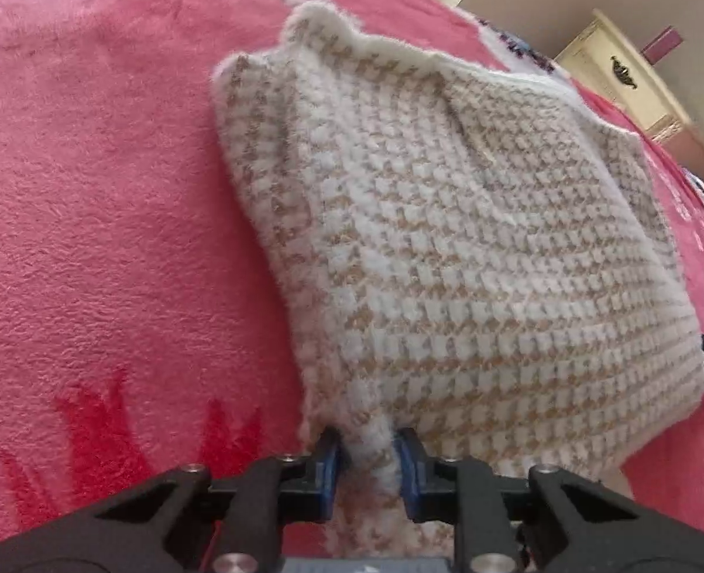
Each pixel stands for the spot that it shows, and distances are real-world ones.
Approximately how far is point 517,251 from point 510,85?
5.49 inches

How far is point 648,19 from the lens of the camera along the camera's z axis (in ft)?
3.679

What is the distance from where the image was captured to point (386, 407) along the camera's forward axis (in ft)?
0.430

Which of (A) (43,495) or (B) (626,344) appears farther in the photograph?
(B) (626,344)

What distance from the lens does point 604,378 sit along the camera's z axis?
179mm

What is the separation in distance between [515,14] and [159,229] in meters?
1.574

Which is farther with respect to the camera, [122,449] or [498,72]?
[498,72]

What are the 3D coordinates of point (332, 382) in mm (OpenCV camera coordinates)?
(-6, 29, 130)

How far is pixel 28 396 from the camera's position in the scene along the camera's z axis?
116mm

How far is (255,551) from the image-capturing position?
5.9 centimetres

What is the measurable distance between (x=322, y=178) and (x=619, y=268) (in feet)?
0.592

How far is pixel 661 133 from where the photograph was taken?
947 millimetres

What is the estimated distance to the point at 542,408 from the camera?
6.36 inches

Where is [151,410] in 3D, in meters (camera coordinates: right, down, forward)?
(-0.069, 0.041, 0.134)

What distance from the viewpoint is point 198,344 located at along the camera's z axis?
153mm

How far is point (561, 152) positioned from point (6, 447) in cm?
31.4

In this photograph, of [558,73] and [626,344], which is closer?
[626,344]

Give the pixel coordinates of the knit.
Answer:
[466,263]
